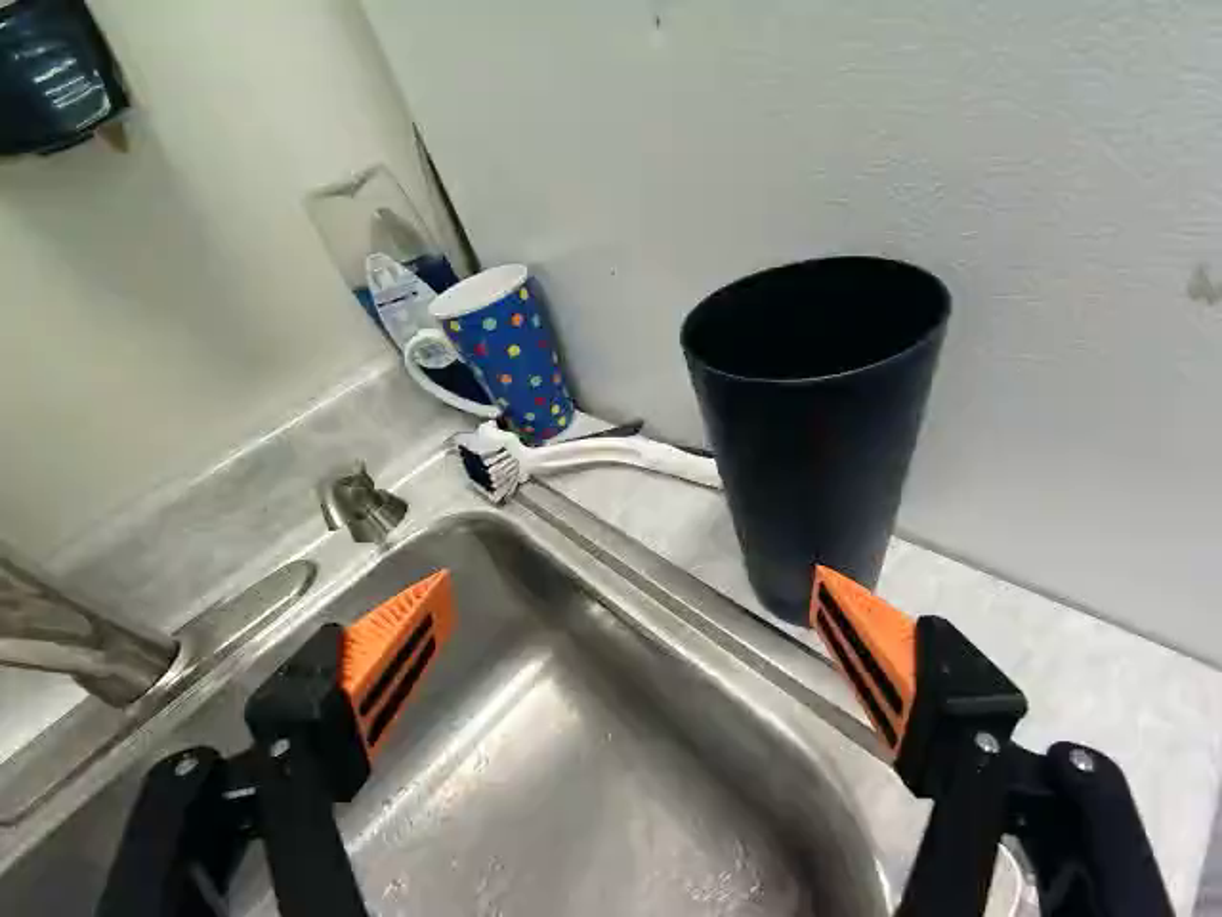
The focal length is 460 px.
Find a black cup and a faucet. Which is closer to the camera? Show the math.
Black cup: at (812, 354), depth ≈ 20.3 cm
Faucet: at (350, 497), depth ≈ 38.7 cm
Depths: 20.3 < 38.7
Answer: black cup
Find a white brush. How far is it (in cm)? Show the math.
Pixel: (499, 463)
Endpoints: (464, 465), (681, 450)
Apparent span = √((681 − 464)² + (465 − 450)²) = 218 px
Physical span ≈ 18.2 cm
Distance from the camera = focal length × physical span ÷ apparent span = 460 × 18.2 ÷ 218 = 38.4 cm
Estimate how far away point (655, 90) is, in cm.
21.0
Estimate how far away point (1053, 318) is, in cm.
16.2
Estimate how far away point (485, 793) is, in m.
0.418
